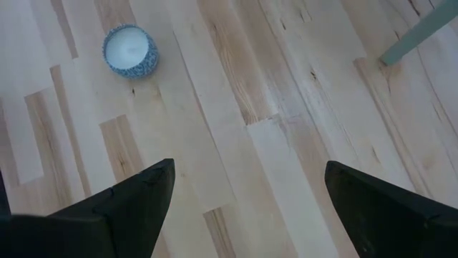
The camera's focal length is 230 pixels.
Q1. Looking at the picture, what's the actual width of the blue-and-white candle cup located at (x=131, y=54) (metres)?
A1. 0.061 metres

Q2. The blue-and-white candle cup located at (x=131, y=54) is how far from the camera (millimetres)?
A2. 279 millimetres

